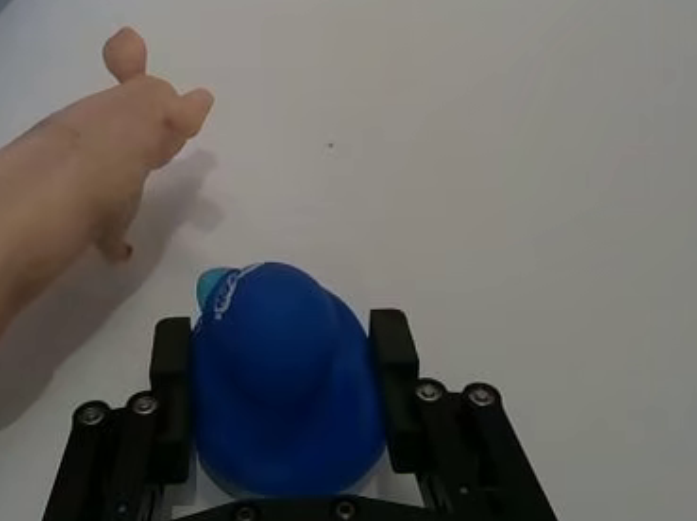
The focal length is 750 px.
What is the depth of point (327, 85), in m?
0.238
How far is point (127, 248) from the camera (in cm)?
18.8
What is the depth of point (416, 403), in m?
0.147
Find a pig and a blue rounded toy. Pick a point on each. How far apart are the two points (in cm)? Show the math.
Pig: at (21, 225), depth ≈ 14.3 cm
Blue rounded toy: at (284, 395), depth ≈ 14.6 cm
Gap across the image ≈ 6.1 cm
Depth gap = 14.6 - 14.3 = 0.3 cm
Straight-line distance = √(gap across the image² + depth gap²) = √(6.1² + 0.3²) = 6.1 cm
